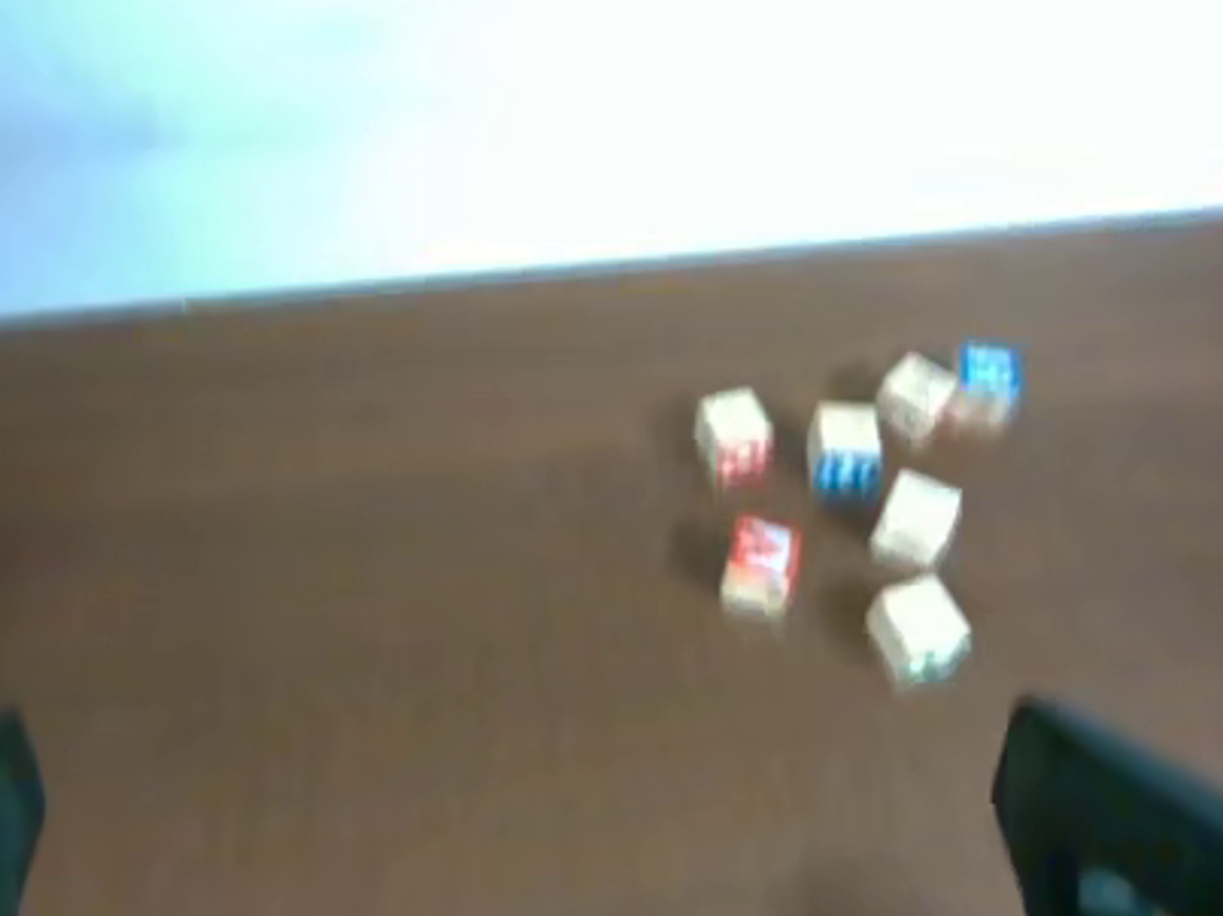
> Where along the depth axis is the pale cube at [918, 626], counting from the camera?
438 mm.
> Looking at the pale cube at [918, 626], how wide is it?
41 mm.
